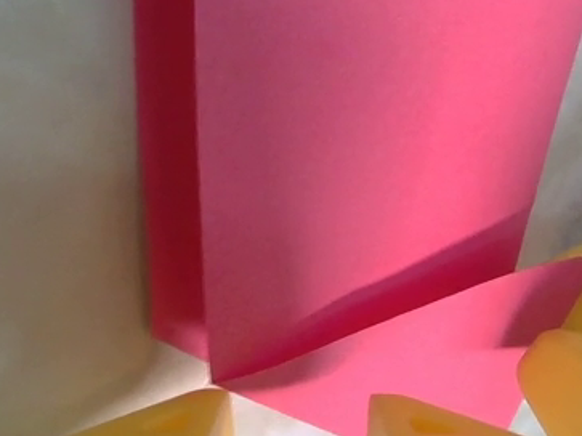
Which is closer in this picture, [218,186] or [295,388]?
[218,186]

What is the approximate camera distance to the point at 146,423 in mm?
79

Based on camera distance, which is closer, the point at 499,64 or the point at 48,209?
the point at 48,209

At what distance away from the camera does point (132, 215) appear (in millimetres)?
85

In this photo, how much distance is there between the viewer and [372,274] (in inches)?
4.40

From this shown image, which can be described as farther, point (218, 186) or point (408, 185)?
point (408, 185)

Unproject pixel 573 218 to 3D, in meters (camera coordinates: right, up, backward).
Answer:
(0.080, 0.000, -0.178)

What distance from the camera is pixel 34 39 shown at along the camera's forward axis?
0.07m

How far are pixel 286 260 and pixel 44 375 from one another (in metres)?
0.04

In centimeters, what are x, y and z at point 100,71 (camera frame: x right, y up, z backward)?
(-2.2, 1.7, -7.3)

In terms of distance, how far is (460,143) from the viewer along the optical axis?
0.372 ft

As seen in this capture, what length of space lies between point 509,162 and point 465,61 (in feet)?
0.10

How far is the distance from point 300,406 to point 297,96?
0.189 ft

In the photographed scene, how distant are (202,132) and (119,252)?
0.02 metres

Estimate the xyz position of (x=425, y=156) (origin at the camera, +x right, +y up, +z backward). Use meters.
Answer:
(0.023, 0.011, -0.108)

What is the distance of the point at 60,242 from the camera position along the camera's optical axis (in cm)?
8.0

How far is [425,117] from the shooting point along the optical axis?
0.10 m

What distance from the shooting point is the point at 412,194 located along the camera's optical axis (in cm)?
11.0

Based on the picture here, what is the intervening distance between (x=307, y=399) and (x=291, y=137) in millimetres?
51

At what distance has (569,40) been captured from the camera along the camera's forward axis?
12.5 cm
